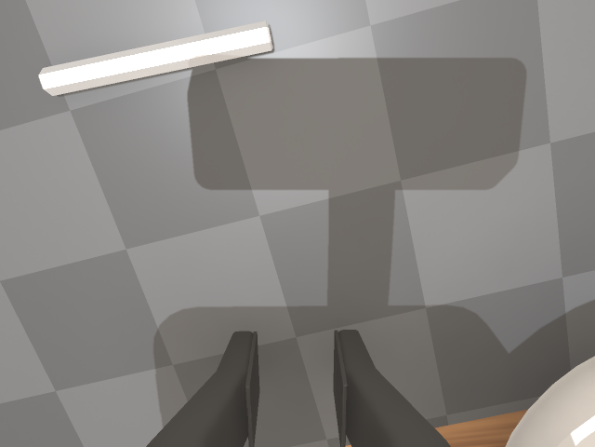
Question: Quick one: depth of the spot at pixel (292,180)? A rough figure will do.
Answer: about 11 centimetres

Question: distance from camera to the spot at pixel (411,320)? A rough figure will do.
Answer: about 12 centimetres

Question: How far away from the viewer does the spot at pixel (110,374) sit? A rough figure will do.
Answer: about 13 centimetres

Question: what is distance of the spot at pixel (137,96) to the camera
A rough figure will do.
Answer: about 11 centimetres

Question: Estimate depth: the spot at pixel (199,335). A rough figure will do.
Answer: about 12 centimetres

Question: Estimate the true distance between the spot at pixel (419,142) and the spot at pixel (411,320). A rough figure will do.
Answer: about 5 centimetres

